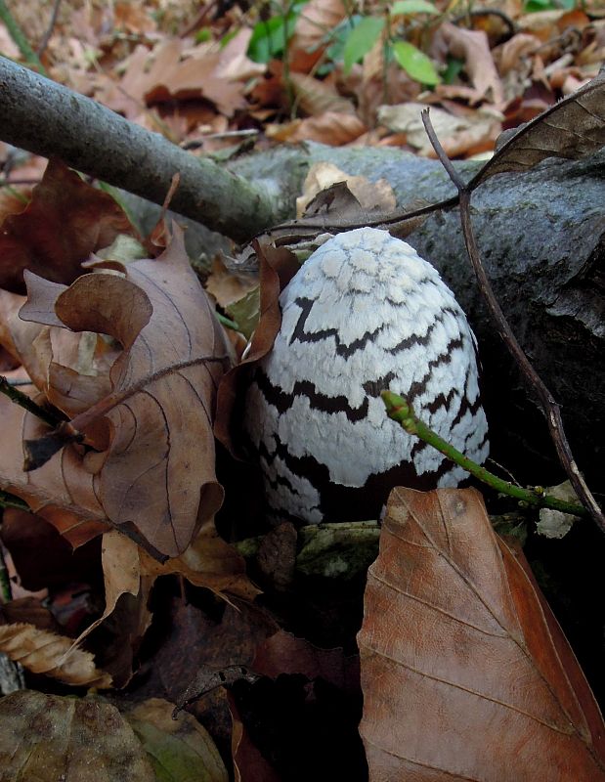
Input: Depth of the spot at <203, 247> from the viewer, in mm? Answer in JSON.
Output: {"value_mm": 421}
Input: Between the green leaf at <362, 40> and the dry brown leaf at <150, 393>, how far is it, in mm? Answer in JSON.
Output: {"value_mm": 324}
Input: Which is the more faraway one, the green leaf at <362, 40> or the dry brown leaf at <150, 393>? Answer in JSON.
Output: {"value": "green leaf"}
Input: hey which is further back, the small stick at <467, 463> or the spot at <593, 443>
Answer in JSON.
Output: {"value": "spot at <593, 443>"}
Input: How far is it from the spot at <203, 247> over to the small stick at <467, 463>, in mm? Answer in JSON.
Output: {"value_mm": 225}
